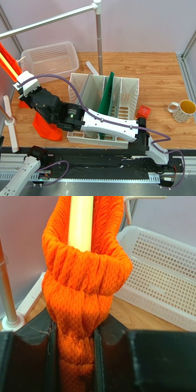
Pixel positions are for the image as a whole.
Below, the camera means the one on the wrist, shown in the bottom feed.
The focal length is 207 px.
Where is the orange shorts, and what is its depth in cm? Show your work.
Pixel: (86, 278)
Edge pixels: (43, 278), (128, 277)
Size in pixels = √((128 − 43)² + (278 − 277)²) = 85 px
Actual size ≈ 3.5 cm
Depth = focal length × actual size / size in pixels = 207 × 3.5 / 85 = 8.5 cm
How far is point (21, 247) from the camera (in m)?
0.518
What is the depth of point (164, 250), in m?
0.675
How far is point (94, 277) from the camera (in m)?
0.078
